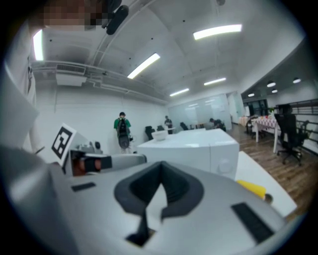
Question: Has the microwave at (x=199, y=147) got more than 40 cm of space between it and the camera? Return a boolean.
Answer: False

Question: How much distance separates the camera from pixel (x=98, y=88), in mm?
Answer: 2351 mm.

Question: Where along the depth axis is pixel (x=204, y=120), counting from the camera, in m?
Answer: 4.664 m.

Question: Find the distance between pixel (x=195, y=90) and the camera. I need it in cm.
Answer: 486.8 cm.

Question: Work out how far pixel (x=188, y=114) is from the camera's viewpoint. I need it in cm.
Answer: 529.2 cm.

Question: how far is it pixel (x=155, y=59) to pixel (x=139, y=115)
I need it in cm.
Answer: 276.4 cm.

